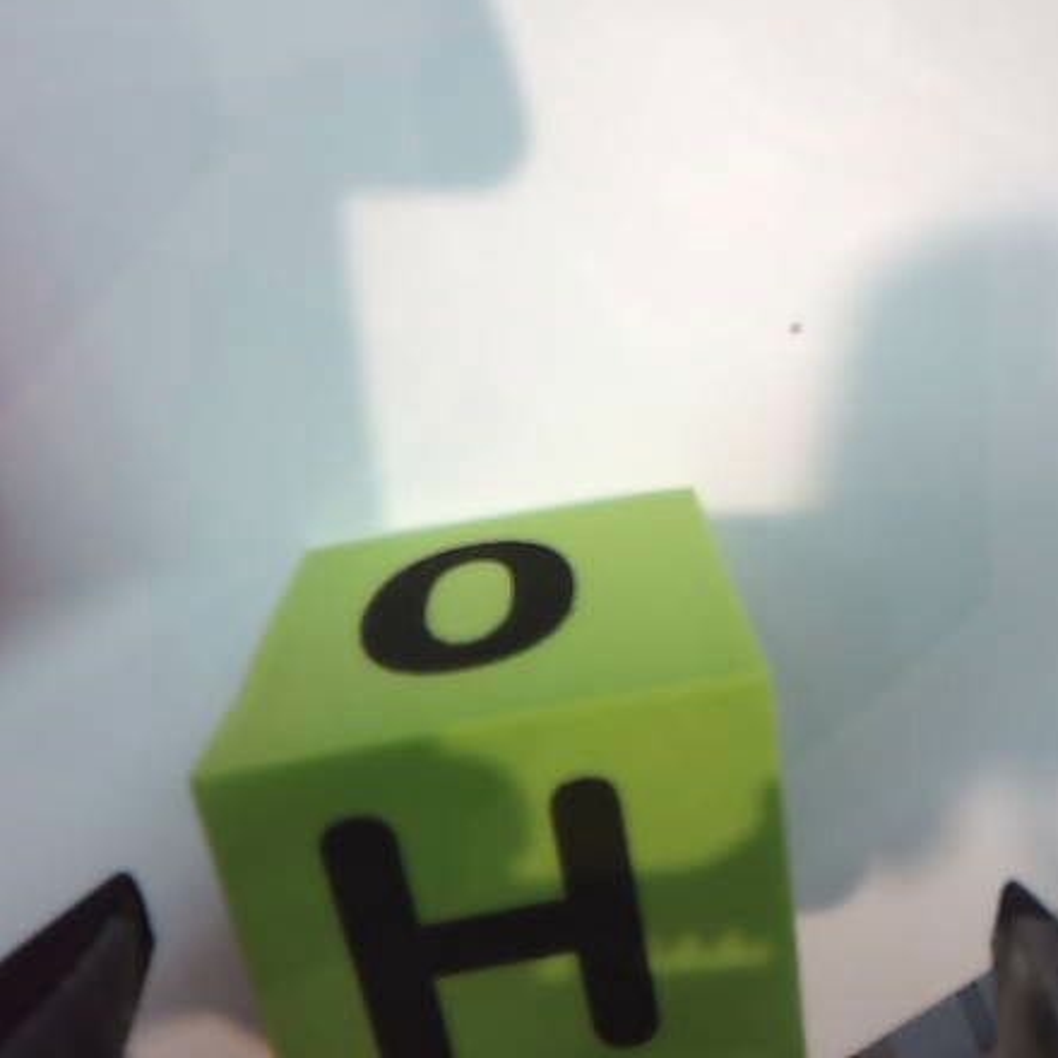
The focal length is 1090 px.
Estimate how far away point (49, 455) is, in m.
0.13
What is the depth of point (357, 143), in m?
0.12
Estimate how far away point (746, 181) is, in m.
0.13
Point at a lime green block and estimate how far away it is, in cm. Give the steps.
Position in the image: (489, 775)
Edges: (205, 821), (778, 770)
Size in pixels = sqrt((778 - 205)^2 + (821 - 770)^2) = 575 px
Physical size ≈ 5.0 cm
Depth = focal length * physical size / size in pixels = 1090 * 5.0 / 575 = 9.5 cm
